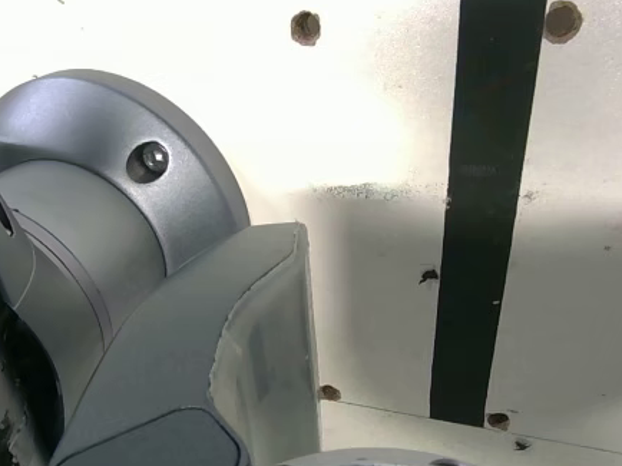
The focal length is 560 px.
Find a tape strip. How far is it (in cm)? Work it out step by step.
Pixel: (485, 194)
Opposite edges: (447, 192), (517, 202)
Span in pixels = √((517 − 447)² + (202 − 192)²) = 71 px
Real span ≈ 2.0 cm
Depth = focal length × real span ÷ span in pixels = 560 × 2.0 ÷ 71 = 15.8 cm
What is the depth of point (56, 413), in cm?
14.3
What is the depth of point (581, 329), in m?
0.176
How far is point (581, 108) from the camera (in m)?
0.142
